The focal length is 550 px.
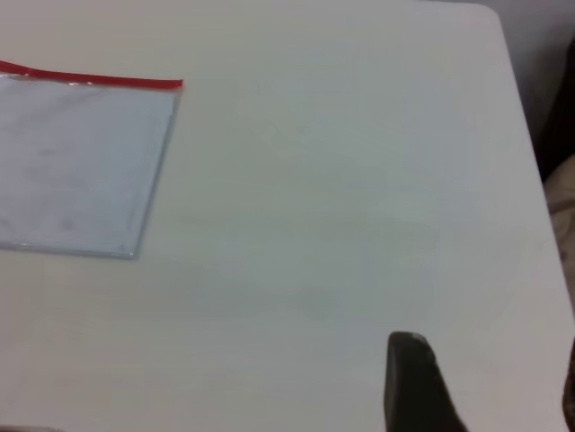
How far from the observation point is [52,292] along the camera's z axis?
1.655ft

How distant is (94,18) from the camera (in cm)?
70.5

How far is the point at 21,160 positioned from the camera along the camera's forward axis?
0.581 metres

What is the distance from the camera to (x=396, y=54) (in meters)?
0.686

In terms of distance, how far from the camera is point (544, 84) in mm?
996

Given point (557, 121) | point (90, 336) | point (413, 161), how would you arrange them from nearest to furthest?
point (90, 336) → point (413, 161) → point (557, 121)

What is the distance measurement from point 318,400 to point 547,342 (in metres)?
0.213

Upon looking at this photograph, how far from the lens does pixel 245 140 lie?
60.6 centimetres

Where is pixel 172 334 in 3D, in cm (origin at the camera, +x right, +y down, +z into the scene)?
(-9.8, 10.1, 48.7)

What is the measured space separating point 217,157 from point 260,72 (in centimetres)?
13.8

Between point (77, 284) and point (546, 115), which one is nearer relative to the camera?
point (77, 284)

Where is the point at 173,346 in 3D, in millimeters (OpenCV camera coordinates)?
(-95, 110, 481)

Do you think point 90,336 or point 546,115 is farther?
point 546,115

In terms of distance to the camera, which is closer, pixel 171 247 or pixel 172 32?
pixel 171 247

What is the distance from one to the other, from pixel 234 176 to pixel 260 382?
0.219 metres

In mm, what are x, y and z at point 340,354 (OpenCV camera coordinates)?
(51, 117, 482)

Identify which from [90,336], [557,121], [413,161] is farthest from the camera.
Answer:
[557,121]

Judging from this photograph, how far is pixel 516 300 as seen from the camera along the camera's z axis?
51.3 cm

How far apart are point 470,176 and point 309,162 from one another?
0.173 metres

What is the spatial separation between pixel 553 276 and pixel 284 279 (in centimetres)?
25.8

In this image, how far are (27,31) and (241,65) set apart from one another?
0.273 meters

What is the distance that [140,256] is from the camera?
0.525m

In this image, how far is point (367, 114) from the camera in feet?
2.072
